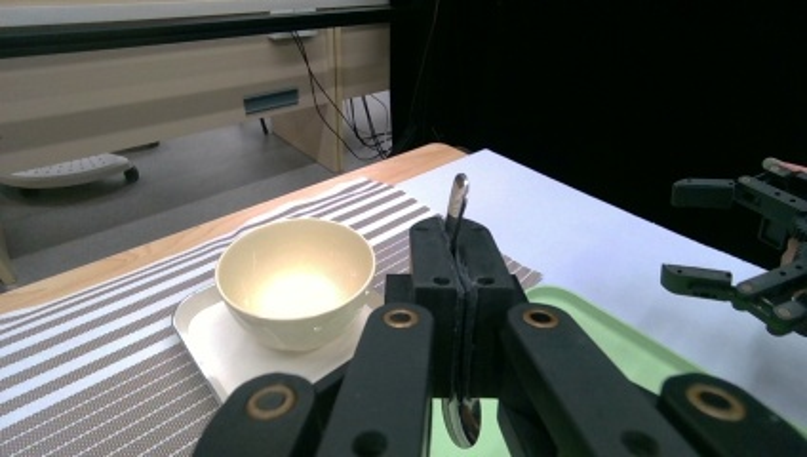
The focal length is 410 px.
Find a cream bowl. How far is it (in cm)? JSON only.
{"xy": [295, 269], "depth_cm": 37.3}
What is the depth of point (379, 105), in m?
1.96
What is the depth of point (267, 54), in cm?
137.1
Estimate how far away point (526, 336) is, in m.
0.07
